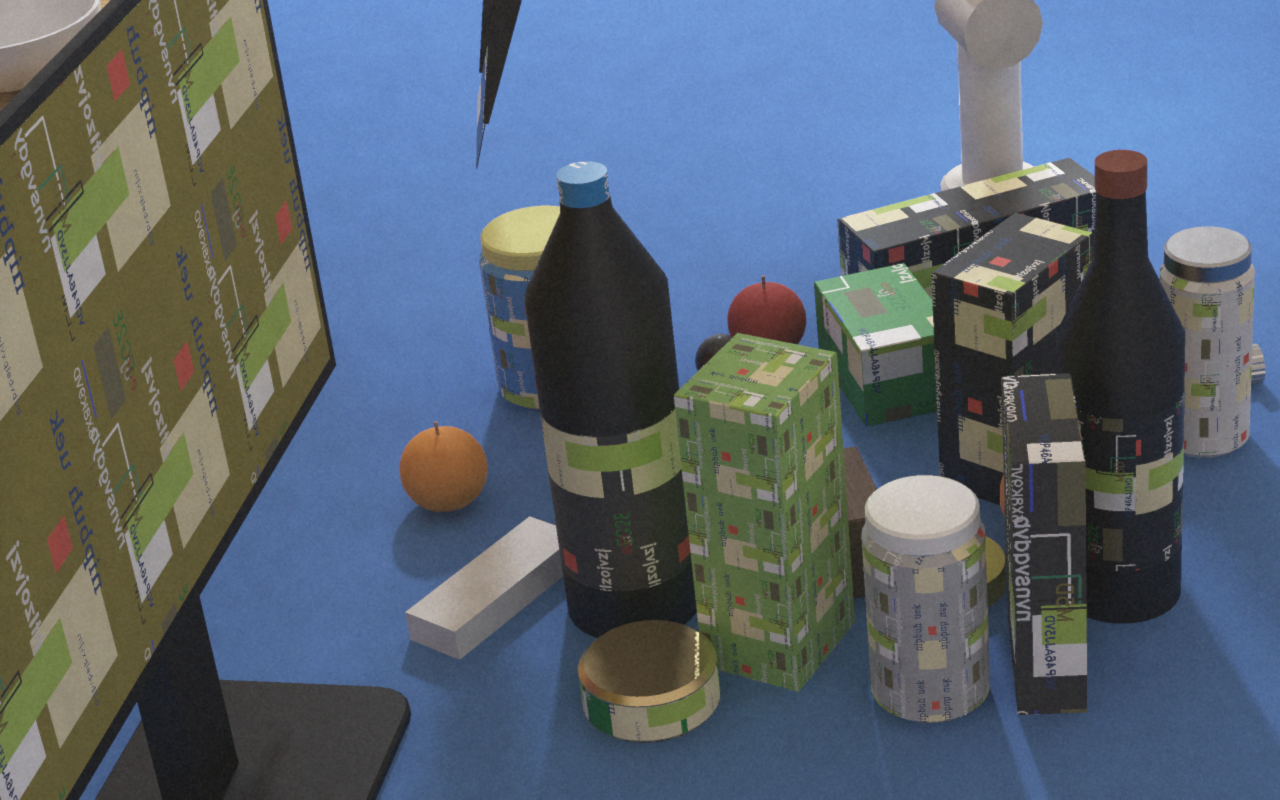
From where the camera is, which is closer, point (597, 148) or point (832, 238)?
point (832, 238)

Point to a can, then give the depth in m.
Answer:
(649, 681), 1.454 m

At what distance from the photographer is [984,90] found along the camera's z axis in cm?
192.6

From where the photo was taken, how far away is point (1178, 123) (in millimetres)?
2126

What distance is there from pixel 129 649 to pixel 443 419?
0.555 m

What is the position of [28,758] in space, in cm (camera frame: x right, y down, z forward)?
(-29.6, 17.4, 117.5)

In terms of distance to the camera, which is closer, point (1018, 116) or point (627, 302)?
point (627, 302)

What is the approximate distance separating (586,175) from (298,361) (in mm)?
235

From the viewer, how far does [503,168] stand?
7.171 feet

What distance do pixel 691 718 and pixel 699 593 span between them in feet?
0.262

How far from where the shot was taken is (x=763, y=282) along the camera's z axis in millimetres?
1820

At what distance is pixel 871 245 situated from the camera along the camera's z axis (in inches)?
72.64

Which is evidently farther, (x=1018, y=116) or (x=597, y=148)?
(x=597, y=148)

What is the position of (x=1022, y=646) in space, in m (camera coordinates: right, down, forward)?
(0.224, 0.144, 1.420)

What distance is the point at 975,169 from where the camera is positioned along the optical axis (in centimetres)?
196.7

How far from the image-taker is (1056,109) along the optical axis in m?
2.177

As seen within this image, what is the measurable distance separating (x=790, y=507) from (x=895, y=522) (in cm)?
6.8

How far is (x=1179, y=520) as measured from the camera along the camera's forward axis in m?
1.498
